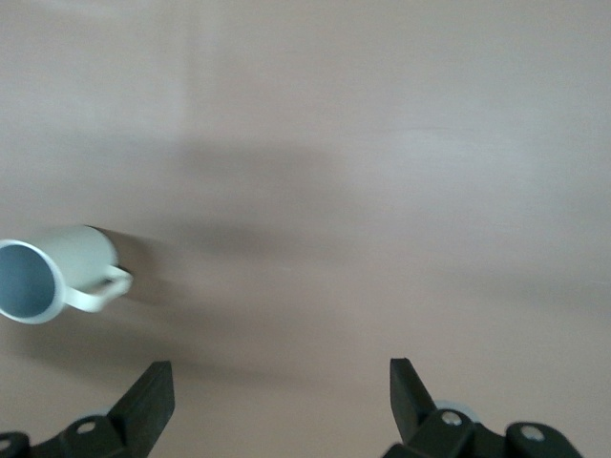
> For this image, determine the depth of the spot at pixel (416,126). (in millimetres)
Approximately 385 mm
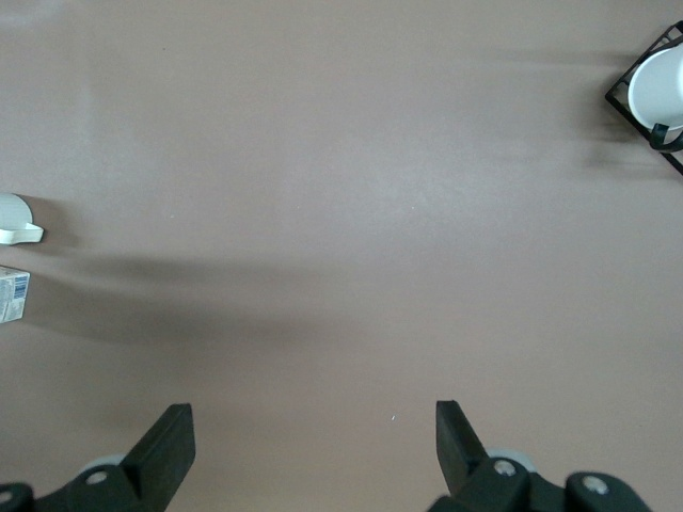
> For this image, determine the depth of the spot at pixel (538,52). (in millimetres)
Approximately 564 mm
